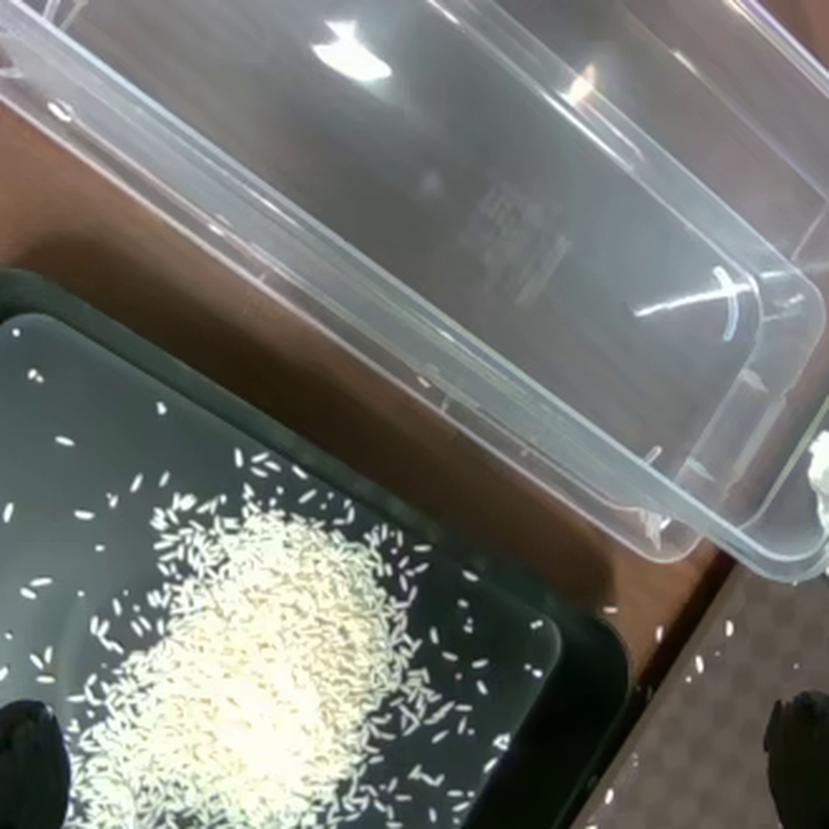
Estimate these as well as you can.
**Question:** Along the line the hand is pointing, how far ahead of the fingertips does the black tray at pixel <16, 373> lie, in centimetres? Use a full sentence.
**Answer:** The along-axis distance from the fingertips to the black tray at pixel <16, 373> works out to 19.2 cm.

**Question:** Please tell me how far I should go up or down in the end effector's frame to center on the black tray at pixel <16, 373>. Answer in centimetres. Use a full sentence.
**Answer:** In the gripper's own frame, the vertical correction needed to align with the black tray at pixel <16, 373> is 2.6 cm down.

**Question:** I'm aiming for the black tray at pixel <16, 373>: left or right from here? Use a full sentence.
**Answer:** In this image, the black tray at pixel <16, 373> sits on the gripper's left.

